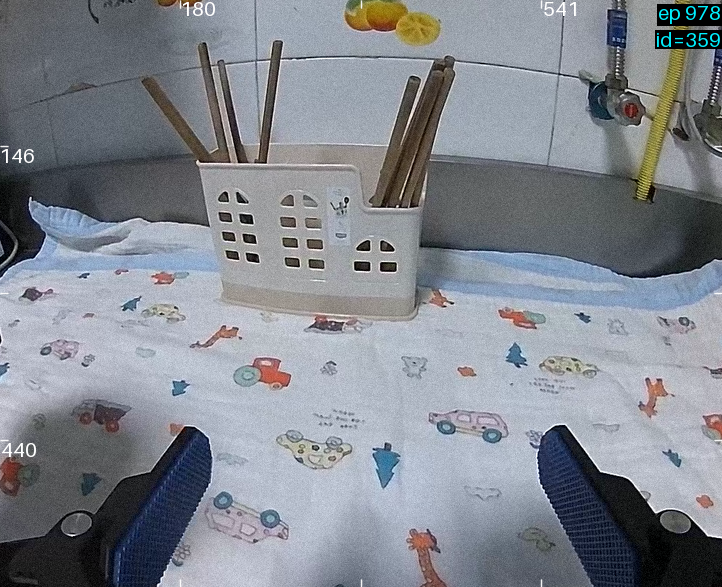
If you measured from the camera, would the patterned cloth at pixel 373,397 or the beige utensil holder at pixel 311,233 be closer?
The patterned cloth

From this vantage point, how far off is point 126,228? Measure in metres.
About 0.519 m

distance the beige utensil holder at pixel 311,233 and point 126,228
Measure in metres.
About 0.303 m

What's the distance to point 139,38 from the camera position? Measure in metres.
About 0.433 m

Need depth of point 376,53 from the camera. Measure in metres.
About 0.428 m

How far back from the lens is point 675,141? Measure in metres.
About 0.419 m

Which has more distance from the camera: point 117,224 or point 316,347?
Point 117,224

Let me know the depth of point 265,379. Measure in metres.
About 0.338 m

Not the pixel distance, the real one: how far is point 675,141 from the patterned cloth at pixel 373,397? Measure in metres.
About 0.460 m

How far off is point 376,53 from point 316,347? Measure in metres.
About 0.309 m

